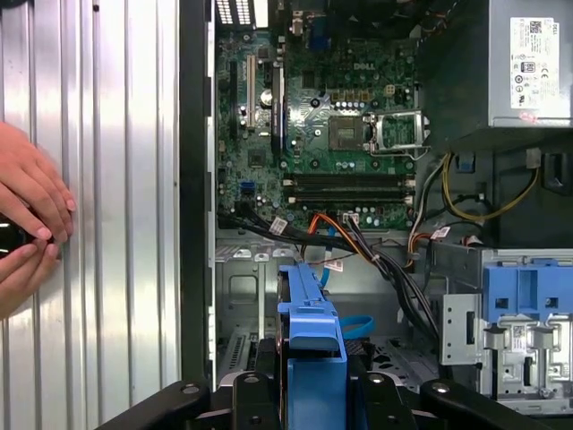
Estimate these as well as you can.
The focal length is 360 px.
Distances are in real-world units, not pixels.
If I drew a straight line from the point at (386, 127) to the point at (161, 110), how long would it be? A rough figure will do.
Roughly 0.28m.

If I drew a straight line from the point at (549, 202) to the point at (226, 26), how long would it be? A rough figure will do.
Roughly 0.40m.

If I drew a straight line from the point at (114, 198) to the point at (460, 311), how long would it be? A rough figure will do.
Roughly 0.41m.

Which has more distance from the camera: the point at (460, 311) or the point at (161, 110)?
The point at (161, 110).

